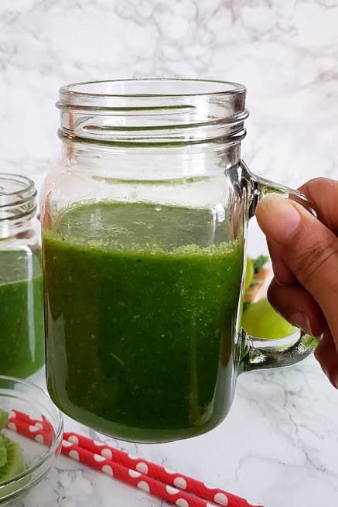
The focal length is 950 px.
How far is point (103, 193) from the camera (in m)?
0.346
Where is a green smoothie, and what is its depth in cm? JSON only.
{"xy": [140, 317], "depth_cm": 33.5}
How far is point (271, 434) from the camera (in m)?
0.466
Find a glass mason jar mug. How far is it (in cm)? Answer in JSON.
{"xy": [149, 256], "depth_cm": 33.1}
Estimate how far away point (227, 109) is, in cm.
33.6
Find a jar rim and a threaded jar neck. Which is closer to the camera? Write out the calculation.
Jar rim: pixel (159, 82), depth ≈ 38.1 cm
Threaded jar neck: pixel (152, 111), depth ≈ 32.6 cm
Comparison: 32.6 < 38.1
Closer: threaded jar neck
